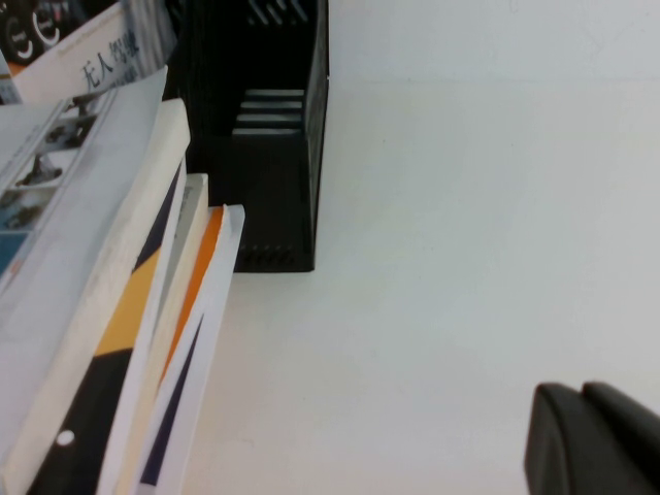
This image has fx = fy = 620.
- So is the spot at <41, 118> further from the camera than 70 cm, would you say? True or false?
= False.
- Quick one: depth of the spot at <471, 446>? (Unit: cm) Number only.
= 28.5
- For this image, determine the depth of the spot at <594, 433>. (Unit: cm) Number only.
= 9.3
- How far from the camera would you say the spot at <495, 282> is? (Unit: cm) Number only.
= 36.7
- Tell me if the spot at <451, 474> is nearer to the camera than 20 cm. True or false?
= False.
